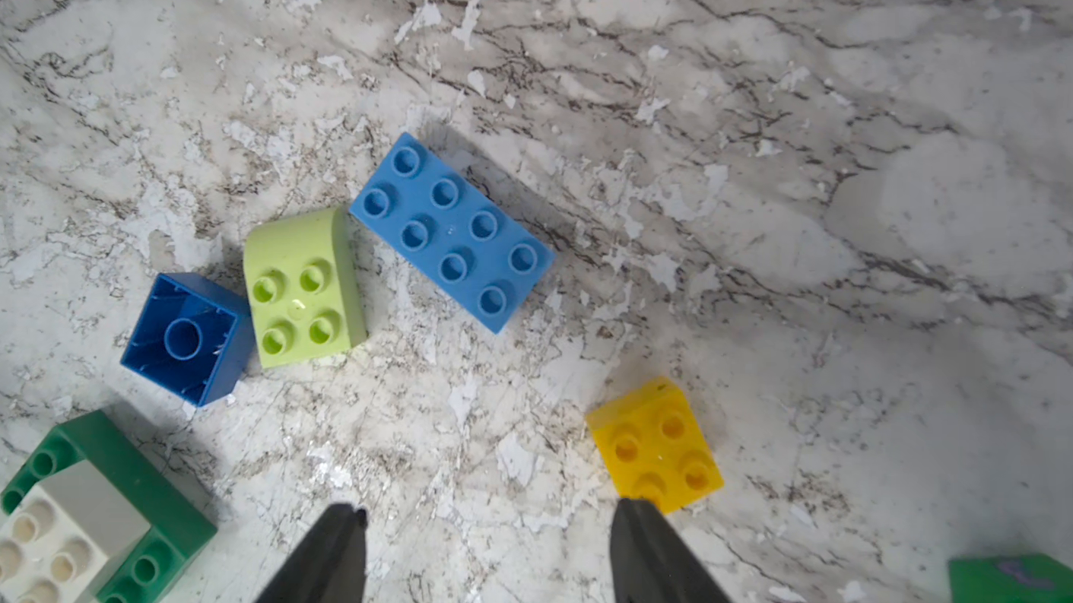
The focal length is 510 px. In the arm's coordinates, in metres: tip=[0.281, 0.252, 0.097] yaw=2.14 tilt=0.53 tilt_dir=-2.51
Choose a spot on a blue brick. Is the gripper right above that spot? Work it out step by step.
Blue brick: pixel (418, 205)
Going straight down, the gripper lands at: (488, 412)
Gap right in the picture ≈ -0.022 m
Gap up in the picture ≈ 0.068 m
Picture right, in the arm's axes = (cos(yaw), sin(yaw)) = (cos(2.14), sin(2.14)) = (-0.539, 0.842)
Picture up, in the arm's axes = (-sin(yaw), cos(yaw)) = (-0.842, -0.539)
Move = gap right × picture right + gap up × picture up = -0.022 × (-0.539, 0.842) + 0.068 × (-0.842, -0.539) = (-0.045, -0.055) m
Target = tip + move = (0.281, 0.252) + (-0.045, -0.055) = (0.236, 0.197) m
Distance to move = √((-0.045)² + (-0.055)²) = 0.071 m
Lined up (within 0.02 m)? 0.071 ≥ 0.02, so no
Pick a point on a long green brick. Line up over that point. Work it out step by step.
Long green brick: pixel (84, 440)
Going straight down, the gripper lands at: (488, 412)
Gap right in the picture ≈ -0.142 m
Gap up in the picture ≈ -0.008 m
Picture right, in the arm's axes = (cos(yaw), sin(yaw)) = (cos(2.14), sin(2.14)) = (-0.539, 0.842)
Picture up, in the arm's axes = (-sin(yaw), cos(yaw)) = (-0.842, -0.539)
Move = gap right × picture right + gap up × picture up = -0.142 × (-0.539, 0.842) + (-0.008) × (-0.842, -0.539) = (0.083, -0.115) m
Target = tip + move = (0.281, 0.252) + (0.083, -0.115) = (0.364, 0.137) m
Distance to move = √(0.083² + (-0.115)²) = 0.142 m
Lined up already (within 0.02 m)? 0.142 ≥ 0.02, so no
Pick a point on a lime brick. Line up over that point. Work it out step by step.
Lime brick: pixel (296, 253)
Going straight down, the gripper lands at: (488, 412)
Gap right in the picture ≈ -0.064 m
Gap up in the picture ≈ 0.053 m
Picture right, in the arm's axes = (cos(yaw), sin(yaw)) = (cos(2.14), sin(2.14)) = (-0.539, 0.842)
Picture up, in the arm's axes = (-sin(yaw), cos(yaw)) = (-0.842, -0.539)
Move = gap right × picture right + gap up × picture up = -0.064 × (-0.539, 0.842) + 0.053 × (-0.842, -0.539) = (-0.010, -0.082) m
Target = tip + move = (0.281, 0.252) + (-0.010, -0.082) = (0.271, 0.170) m
Distance to move = √((-0.010)² + (-0.082)²) = 0.083 m
Lined up already (within 0.02 m)? 0.083 ≥ 0.02, so no
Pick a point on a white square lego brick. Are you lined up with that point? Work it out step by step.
White square lego brick: pixel (58, 547)
Going straight down, the gripper lands at: (488, 412)
Gap right in the picture ≈ -0.131 m
Gap up in the picture ≈ -0.032 m
Picture right, in the arm's axes = (cos(yaw), sin(yaw)) = (cos(2.14), sin(2.14)) = (-0.539, 0.842)
Picture up, in the arm's axes = (-sin(yaw), cos(yaw)) = (-0.842, -0.539)
Move = gap right × picture right + gap up × picture up = -0.131 × (-0.539, 0.842) + (-0.032) × (-0.842, -0.539) = (0.098, -0.093) m
Target = tip + move = (0.281, 0.252) + (0.098, -0.093) = (0.379, 0.159) m
Distance to move = √(0.098² + (-0.093)²) = 0.135 m
Lined up (within 0.02 m)? 0.135 ≥ 0.02, so no
